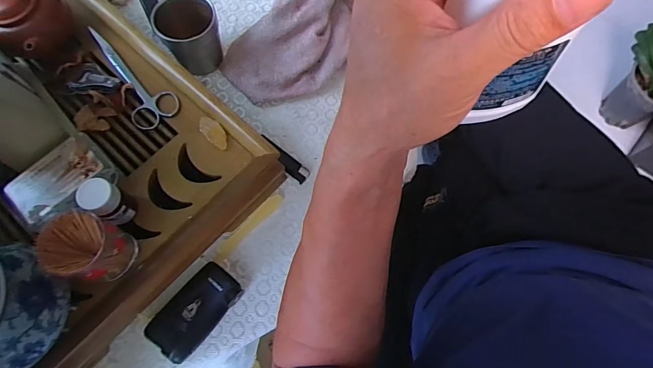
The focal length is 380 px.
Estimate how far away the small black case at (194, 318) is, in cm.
37.0
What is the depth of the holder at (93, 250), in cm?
30.7
